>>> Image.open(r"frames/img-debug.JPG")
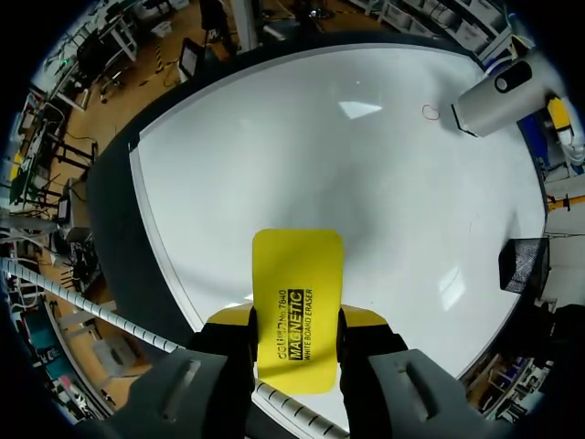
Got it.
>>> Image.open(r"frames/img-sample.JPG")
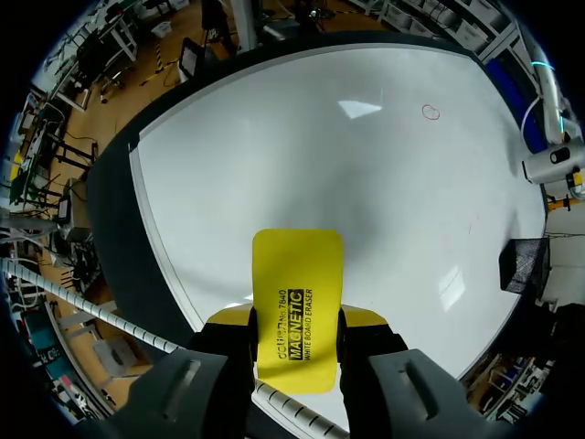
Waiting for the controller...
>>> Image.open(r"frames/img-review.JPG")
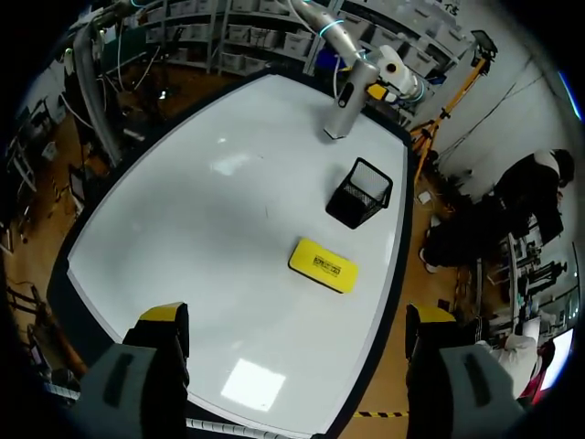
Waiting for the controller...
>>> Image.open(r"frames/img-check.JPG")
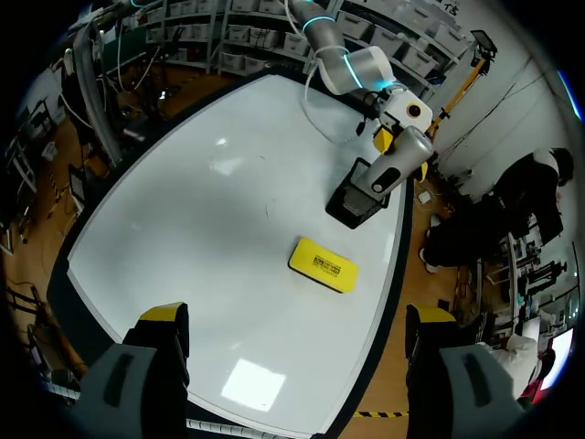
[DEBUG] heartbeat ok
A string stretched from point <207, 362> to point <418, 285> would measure 1593 mm.
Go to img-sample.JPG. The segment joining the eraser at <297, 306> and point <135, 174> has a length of 237 mm.
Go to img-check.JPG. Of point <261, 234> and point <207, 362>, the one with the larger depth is point <261, 234>.
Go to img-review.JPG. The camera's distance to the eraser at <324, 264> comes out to 293 mm.
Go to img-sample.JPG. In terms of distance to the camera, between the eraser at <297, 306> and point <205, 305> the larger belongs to point <205, 305>.
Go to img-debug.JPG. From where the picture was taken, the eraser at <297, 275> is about 92 mm away.
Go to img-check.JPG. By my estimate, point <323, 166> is 413 mm from the camera.
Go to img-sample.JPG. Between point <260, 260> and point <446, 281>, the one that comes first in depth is point <260, 260>.
